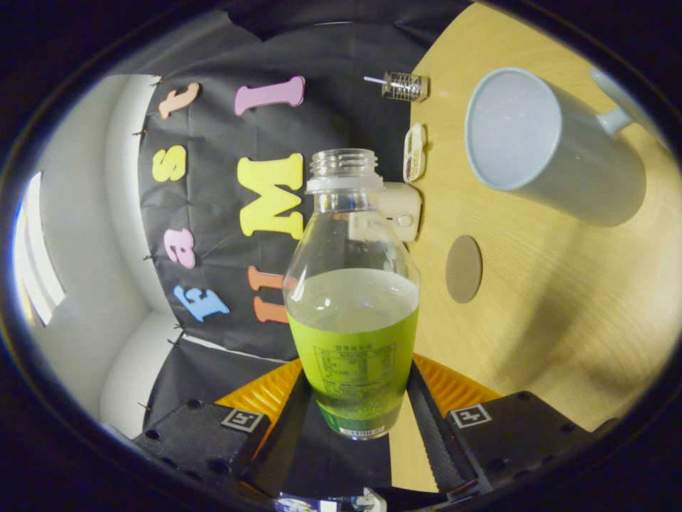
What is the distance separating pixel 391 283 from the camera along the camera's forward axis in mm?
87

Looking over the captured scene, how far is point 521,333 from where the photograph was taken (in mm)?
142

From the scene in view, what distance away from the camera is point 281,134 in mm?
618

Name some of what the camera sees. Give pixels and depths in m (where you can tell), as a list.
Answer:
- wooden table (573,299)
- little glass jar (403,86)
- round brown coaster (464,268)
- pale blue cup (538,142)
- bottle (353,299): 0.084 m

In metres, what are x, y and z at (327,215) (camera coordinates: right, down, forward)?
(-0.006, -0.019, 0.095)

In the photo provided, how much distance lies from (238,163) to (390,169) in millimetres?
514

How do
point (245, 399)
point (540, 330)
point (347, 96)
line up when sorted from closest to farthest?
point (245, 399)
point (540, 330)
point (347, 96)

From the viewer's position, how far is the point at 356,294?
0.275ft

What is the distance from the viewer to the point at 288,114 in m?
0.590

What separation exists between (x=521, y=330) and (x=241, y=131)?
902 mm

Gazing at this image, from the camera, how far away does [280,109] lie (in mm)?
584

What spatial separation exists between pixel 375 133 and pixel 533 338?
730 millimetres

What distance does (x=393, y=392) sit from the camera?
10.0 cm

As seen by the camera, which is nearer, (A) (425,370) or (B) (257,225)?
(A) (425,370)

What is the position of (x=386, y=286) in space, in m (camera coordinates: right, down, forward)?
(0.017, 0.014, 0.086)

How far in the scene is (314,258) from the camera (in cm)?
9.1

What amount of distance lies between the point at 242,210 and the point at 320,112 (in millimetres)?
458

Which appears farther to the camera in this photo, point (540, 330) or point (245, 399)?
point (540, 330)
